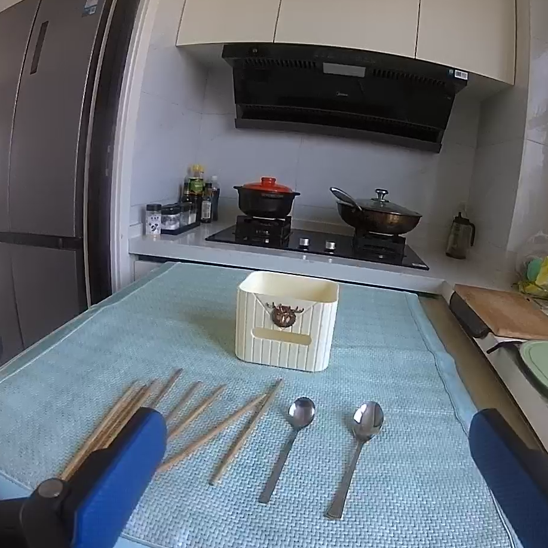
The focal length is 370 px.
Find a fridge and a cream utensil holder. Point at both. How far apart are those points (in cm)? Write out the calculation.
Fridge: pixel (38, 106), depth: about 91.6 cm
Cream utensil holder: pixel (284, 314), depth: about 57.4 cm
Difference across the image: about 121.8 cm
Depth difference = 91.6 - 57.4 = 34.2 cm
Distance = sqrt(difference across the image^2 + depth difference^2) = sqrt(121.8^2 + 34.2^2) = 126.5 cm
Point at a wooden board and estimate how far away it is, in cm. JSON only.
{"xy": [509, 314], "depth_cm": 76.6}
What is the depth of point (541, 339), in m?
0.66
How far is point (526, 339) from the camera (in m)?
0.66
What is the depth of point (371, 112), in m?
1.32
